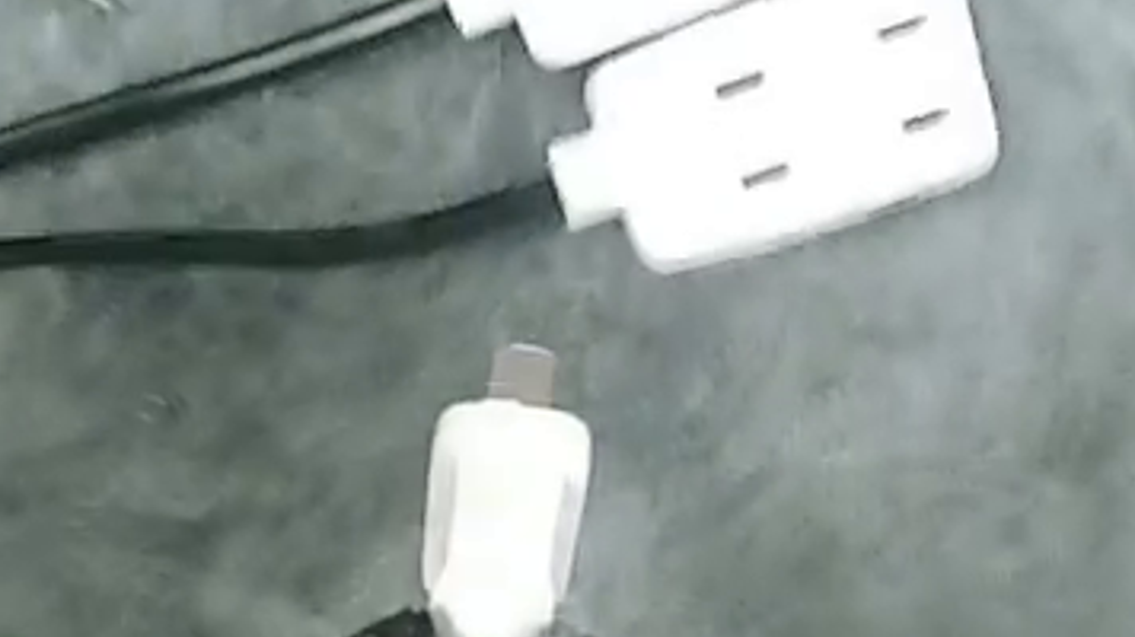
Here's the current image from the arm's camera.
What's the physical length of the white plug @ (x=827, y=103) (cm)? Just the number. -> 5.7
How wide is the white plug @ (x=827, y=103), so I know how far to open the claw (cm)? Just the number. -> 3.0
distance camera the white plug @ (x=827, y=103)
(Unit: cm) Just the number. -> 18.4
